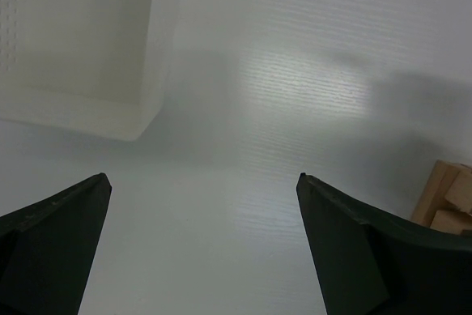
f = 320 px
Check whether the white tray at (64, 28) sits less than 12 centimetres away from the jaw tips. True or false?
false
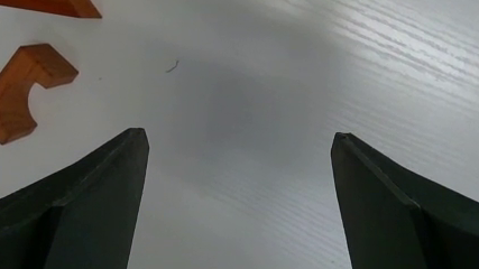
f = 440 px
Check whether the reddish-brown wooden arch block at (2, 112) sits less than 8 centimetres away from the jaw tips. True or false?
false
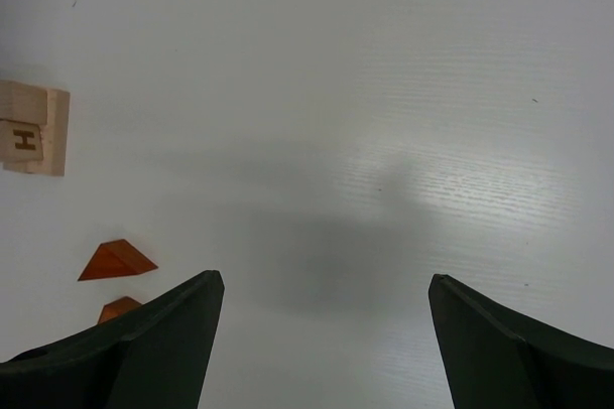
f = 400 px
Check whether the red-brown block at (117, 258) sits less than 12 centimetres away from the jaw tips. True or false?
false
